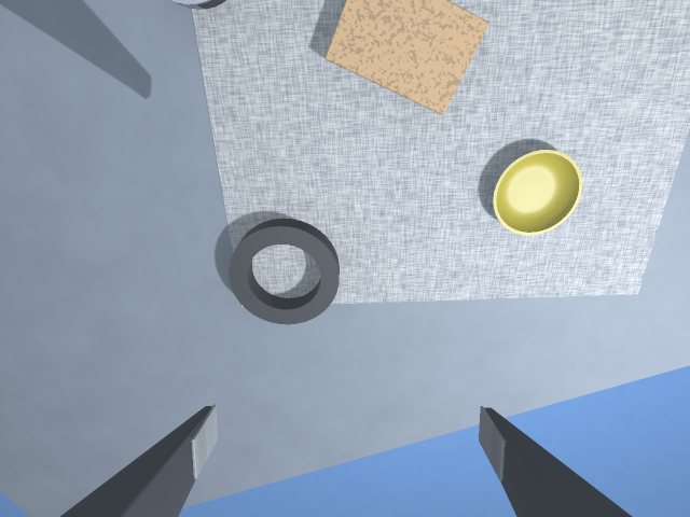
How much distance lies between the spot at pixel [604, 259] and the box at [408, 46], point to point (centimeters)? 30.5 centimeters
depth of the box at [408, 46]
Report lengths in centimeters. 32.5 centimeters
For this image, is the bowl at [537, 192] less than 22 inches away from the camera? yep
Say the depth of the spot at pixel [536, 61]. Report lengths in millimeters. 349 millimeters
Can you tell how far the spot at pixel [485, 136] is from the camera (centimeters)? 37.5 centimeters
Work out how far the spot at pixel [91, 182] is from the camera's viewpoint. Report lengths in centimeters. 39.4 centimeters
